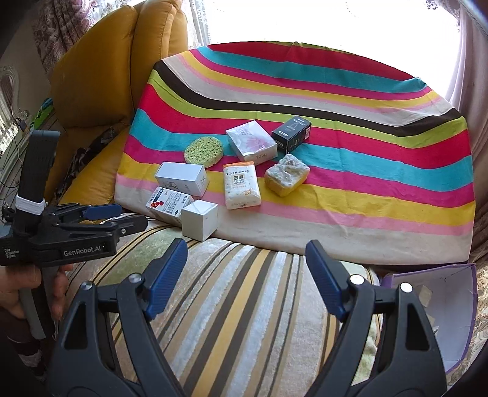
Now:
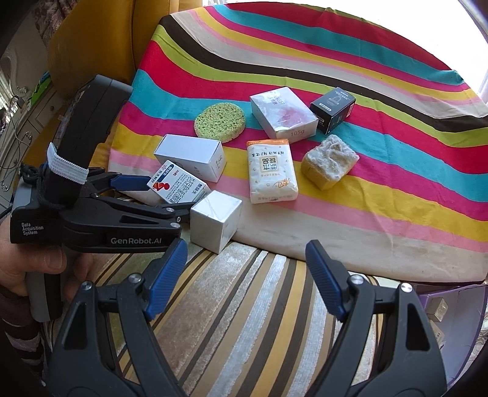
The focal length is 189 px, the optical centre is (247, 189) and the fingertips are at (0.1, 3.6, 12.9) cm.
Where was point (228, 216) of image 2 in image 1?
[207, 212]
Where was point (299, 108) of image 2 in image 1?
[262, 137]
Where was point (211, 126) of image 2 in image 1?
[197, 155]
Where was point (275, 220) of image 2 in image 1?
[245, 220]
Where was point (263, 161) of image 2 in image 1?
[234, 178]
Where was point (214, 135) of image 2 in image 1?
[199, 162]
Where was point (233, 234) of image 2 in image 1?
[213, 231]
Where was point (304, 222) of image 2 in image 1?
[267, 220]
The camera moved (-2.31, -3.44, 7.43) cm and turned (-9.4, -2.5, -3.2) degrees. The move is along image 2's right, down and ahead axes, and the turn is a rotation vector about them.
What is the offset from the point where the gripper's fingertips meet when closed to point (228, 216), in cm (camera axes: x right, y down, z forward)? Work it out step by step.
In image 1: (207, 212)
Lens distortion: small
Corrected for the turn = (207, 212) rotated by (9.4, 2.5, 3.2) degrees = (215, 179)
Disparity in y = 179 - 216 = -37 px
Pixels from centre = 179 - 189 = -10 px
Depth = (focal length · move down - pixels from centre · move ahead) / disparity = (189 · (-3.44) - (-10) · 7.43) / (-37) = (-650.16 - (-74.3)) / (-37) = -575.86 / (-37) = 15.6 cm
Right of the camera = (x - centre x) · depth / focal length = (228 - 247) · 15.6 / 189 = -1.6 cm
Down from the camera = (y - centre y) · depth / focal length = (216 - 189) · 15.6 / 189 = 2.2 cm
From the fingertips = (right, down, depth) - fingertips = (-1.6, 2.2, 15.6) - (0.1, 3.6, 12.9) = (-1.7, -1.4, 2.7) cm
Between the fingers? no
